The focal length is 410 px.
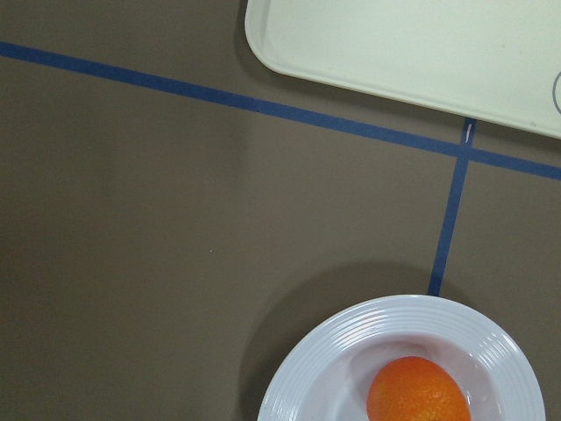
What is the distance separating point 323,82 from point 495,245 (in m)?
0.193

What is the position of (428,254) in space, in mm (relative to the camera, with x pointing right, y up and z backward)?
(119, -34, -330)

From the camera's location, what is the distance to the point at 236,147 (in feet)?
1.023

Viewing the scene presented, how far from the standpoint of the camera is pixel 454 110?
316 millimetres

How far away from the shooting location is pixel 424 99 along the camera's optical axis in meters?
0.316

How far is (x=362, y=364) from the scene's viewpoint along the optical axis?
31.7cm

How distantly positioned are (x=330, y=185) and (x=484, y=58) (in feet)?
0.523

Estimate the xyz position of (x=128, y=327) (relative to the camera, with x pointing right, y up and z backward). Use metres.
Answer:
(-0.117, -0.088, -0.312)

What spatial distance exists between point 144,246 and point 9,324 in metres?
0.116

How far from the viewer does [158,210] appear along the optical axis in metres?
0.309

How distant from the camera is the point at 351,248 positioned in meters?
0.324

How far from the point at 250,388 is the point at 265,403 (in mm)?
36

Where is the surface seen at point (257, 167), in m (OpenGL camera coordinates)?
(-0.018, 0.035, -0.314)

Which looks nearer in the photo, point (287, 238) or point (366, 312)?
point (366, 312)

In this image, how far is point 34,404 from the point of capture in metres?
0.309

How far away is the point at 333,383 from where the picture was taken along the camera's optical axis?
31.3cm

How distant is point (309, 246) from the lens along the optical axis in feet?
1.052

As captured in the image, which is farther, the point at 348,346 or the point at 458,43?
the point at 458,43

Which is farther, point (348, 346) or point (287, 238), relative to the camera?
point (287, 238)

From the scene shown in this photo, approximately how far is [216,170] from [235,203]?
0.093 feet

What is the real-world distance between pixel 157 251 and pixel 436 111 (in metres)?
0.244
